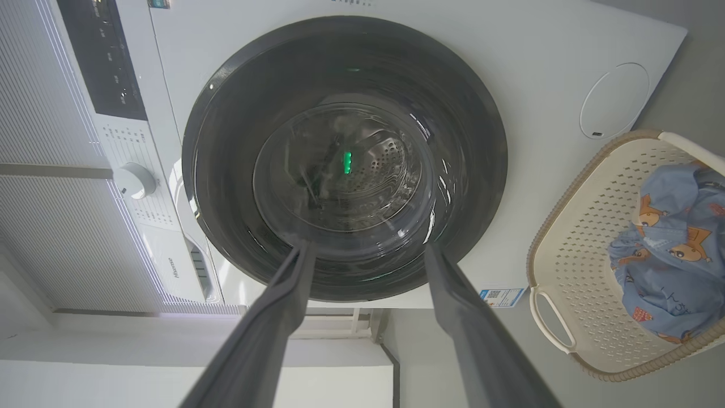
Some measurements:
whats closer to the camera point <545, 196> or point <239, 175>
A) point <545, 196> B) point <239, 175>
B
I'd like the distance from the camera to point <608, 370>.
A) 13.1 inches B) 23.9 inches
A
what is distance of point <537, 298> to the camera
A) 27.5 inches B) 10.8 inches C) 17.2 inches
C
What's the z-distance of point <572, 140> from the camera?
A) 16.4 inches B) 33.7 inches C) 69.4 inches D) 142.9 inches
A
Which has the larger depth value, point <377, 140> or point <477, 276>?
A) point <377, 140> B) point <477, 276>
B
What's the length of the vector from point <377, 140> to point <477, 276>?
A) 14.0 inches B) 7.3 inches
A
